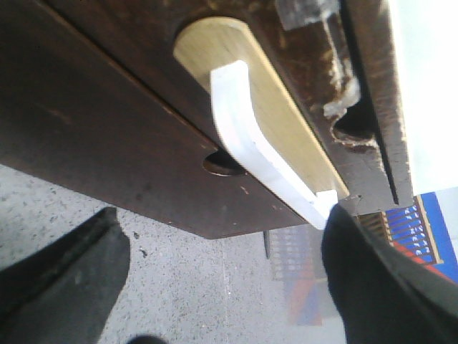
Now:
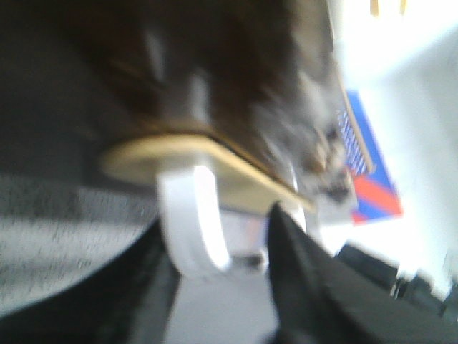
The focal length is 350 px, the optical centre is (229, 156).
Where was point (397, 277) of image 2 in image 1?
out of view
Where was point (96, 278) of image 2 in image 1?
on the gripper
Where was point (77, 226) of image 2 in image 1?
out of view
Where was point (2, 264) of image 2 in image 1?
out of view
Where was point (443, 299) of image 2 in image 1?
out of view
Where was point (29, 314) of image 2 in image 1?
on the gripper
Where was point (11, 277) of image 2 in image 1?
out of view
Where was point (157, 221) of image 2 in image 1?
on the gripper
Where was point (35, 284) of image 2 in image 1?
out of view
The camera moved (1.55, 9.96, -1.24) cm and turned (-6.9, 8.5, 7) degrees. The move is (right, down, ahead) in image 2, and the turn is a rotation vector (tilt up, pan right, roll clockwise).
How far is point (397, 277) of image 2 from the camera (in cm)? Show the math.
Match in image 1: out of view, so can't triangulate
Depth ≈ 41.4 cm
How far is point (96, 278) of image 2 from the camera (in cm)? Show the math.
Match in image 1: it moves with the camera, so can't triangulate
Depth ≈ 7.9 cm
